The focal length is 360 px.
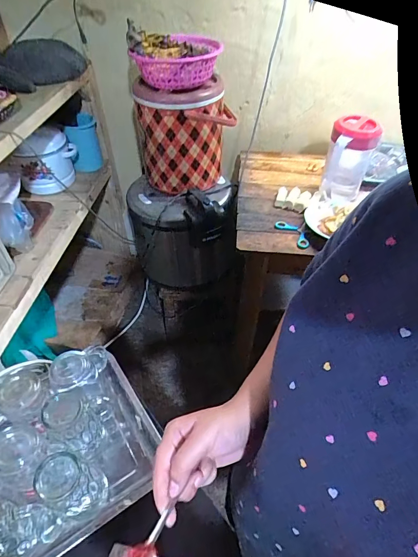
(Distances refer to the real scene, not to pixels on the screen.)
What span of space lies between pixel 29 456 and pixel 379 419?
0.487 m

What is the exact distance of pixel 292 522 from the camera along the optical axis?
0.987 ft

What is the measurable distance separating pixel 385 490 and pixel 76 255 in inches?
61.99

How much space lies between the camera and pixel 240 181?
3.861 feet

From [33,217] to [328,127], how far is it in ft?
3.432

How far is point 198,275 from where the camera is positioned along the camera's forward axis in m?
1.287

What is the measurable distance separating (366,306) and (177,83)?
0.964 meters

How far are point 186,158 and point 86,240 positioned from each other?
29.10 inches

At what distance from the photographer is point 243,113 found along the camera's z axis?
1355 millimetres

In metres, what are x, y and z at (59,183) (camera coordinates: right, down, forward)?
(-0.495, -0.316, 1.180)

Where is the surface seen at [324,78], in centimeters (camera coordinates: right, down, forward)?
(37.3, -64.5, 114.6)

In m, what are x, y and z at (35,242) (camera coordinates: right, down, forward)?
(-0.488, -0.102, 0.999)

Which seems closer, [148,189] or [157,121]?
[157,121]

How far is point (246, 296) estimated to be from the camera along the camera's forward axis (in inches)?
46.51

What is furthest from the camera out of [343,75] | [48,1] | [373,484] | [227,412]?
[343,75]

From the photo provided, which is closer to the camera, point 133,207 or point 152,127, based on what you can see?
point 152,127

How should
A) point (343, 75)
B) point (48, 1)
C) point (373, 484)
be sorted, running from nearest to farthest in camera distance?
point (373, 484), point (48, 1), point (343, 75)

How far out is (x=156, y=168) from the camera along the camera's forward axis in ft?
3.763

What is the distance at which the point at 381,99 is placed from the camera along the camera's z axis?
1.187 metres

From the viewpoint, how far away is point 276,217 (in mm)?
1039

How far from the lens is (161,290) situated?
4.445 feet

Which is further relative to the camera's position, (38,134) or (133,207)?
(133,207)

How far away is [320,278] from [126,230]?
1494mm
